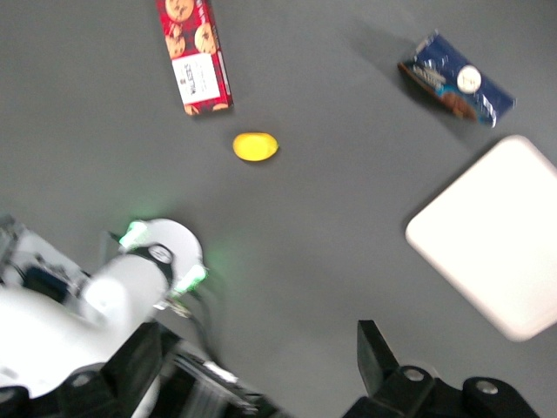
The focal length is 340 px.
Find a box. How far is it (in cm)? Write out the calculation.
Location: (186, 19)
Opposite edges: (170, 59), (220, 47)
Size in pixels = sqrt((220 - 170)^2 + (59 - 47)^2) = 51 px
Physical size ≈ 7.9 cm
Distance from the camera = focal length * physical size / size in pixels = 340 * 7.9 / 51 = 52.7 cm
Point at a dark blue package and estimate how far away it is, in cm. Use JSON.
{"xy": [468, 93], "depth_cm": 41.0}
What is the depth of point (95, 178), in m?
0.641
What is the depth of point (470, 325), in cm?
64.0
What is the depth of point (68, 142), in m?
0.621
